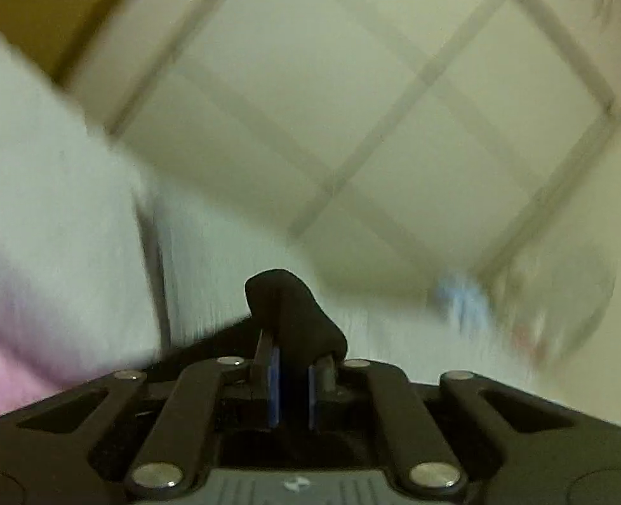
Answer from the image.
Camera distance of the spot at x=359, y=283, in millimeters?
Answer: About 2134 millimeters from the camera.
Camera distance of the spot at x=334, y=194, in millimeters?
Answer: About 1963 millimeters from the camera.
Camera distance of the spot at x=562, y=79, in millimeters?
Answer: About 1838 millimeters from the camera.
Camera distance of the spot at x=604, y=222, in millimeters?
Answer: About 1801 millimeters from the camera.
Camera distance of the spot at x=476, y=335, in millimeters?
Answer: About 1249 millimeters from the camera.
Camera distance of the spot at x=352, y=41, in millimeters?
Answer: About 1719 millimeters from the camera.
